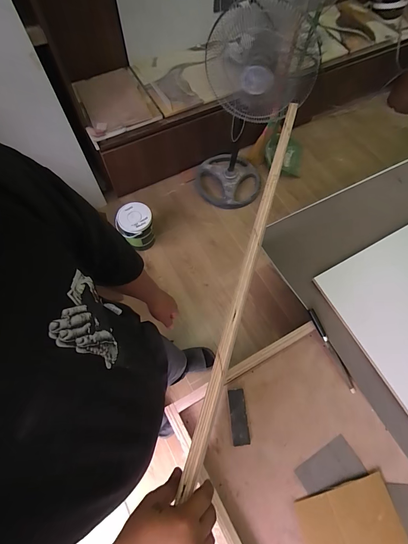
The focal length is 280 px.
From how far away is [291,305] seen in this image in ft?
4.913

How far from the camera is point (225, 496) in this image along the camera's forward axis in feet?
2.749

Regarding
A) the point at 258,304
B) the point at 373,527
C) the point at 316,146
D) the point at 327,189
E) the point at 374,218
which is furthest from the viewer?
the point at 316,146

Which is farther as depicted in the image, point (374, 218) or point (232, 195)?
point (232, 195)

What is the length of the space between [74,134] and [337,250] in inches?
48.09

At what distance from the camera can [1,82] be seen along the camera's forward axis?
43.95 inches

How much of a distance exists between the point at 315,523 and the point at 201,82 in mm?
1916

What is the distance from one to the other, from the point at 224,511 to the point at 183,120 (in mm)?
1613

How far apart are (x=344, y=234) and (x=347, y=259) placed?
0.128 metres

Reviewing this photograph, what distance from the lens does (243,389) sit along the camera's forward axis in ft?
3.179

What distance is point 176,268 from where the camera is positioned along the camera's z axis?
1538 millimetres

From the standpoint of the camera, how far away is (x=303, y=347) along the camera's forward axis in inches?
40.74

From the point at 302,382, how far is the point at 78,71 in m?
1.851

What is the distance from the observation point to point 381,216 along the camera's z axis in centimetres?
120.1

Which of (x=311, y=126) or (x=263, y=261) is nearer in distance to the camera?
(x=263, y=261)

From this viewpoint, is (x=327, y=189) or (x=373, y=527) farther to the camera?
(x=327, y=189)

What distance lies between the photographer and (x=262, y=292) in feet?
4.921

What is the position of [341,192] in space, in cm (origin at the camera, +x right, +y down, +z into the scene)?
(62.3, -35.7, 128.9)

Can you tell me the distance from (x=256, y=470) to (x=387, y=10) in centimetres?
259.4

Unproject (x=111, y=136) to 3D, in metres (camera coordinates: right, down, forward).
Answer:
(-0.432, -0.637, 1.349)

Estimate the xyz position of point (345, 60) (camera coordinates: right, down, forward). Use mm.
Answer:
(794, -1183, 1619)

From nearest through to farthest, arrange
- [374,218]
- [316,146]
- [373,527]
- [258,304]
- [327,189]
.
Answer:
[373,527], [374,218], [258,304], [327,189], [316,146]

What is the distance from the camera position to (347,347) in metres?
1.028
